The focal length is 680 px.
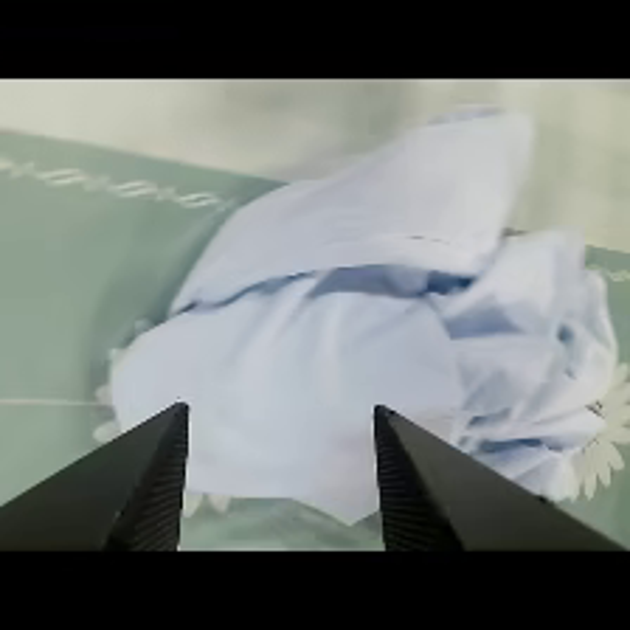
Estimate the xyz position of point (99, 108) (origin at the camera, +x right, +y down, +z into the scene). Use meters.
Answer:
(-0.097, -0.110, 0.340)

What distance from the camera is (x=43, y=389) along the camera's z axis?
0.333 m

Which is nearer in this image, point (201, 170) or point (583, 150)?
point (201, 170)

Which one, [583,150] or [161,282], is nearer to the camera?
[161,282]

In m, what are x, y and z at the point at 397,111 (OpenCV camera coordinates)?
(0.065, -0.135, 0.423)

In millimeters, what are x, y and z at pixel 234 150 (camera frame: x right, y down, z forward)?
(-32, -97, 373)

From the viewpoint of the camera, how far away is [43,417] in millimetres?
332

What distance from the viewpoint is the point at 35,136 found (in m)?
0.326

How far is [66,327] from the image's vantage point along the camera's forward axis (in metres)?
0.336

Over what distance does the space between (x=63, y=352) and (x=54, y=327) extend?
0.013 meters

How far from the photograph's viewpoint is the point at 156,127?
0.353m

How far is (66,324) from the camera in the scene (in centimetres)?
33.6

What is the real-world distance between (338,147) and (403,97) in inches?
2.37

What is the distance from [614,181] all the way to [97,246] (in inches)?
15.47

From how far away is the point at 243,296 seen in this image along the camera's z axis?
36.2cm

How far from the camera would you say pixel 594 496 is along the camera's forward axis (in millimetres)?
523

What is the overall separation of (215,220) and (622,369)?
0.353 m

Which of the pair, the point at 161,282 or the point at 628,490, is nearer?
the point at 161,282

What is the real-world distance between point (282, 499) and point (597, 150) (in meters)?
0.349

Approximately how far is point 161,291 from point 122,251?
0.029 m

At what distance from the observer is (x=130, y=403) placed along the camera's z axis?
0.346m
